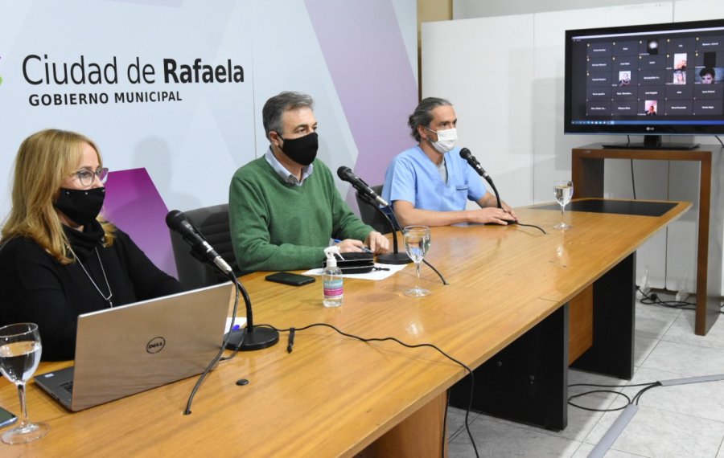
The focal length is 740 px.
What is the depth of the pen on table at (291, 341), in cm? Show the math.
Edge pixels: (292, 327), (290, 353)
Actual size ≈ 6.3 cm
Apparent size = √((292 − 290)² + (353 − 327)²) = 26 px
Distance from the camera = focal length × actual size ÷ apparent size = 740 × 6.3 ÷ 26 = 179.3 cm
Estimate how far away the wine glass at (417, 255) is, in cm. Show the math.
Edge pixels: (416, 226), (416, 297)
Actual size ≈ 21.0 cm
Apparent size = 297 − 226 = 71 px
Distance from the camera = focal length × actual size ÷ apparent size = 740 × 21.0 ÷ 71 = 218.9 cm
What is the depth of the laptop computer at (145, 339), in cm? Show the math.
Edge pixels: (34, 378), (227, 318)
Actual size ≈ 39.8 cm
Apparent size = √((227 − 34)² + (378 − 318)²) = 202 px
Distance from the camera = focal length × actual size ÷ apparent size = 740 × 39.8 ÷ 202 = 145.8 cm
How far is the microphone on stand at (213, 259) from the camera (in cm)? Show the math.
Edge pixels: (167, 213), (264, 349)
Actual size ≈ 39.0 cm
Apparent size = √((264 − 167)² + (349 − 213)²) = 167 px
Distance from the camera = focal length × actual size ÷ apparent size = 740 × 39.0 ÷ 167 = 172.8 cm
